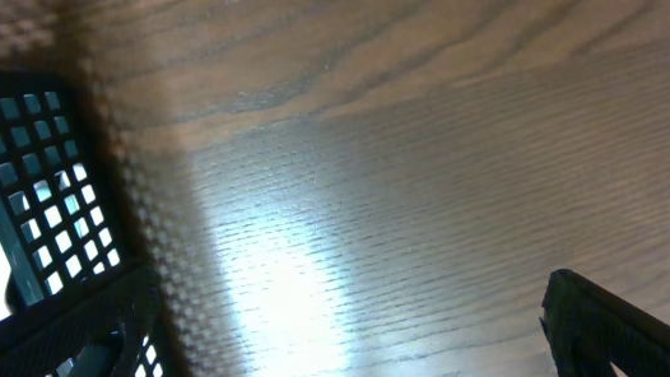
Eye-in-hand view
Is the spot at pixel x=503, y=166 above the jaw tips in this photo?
Yes.
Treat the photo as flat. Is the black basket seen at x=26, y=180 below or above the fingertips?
Above.
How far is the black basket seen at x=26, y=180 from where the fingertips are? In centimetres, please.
15.1 cm.
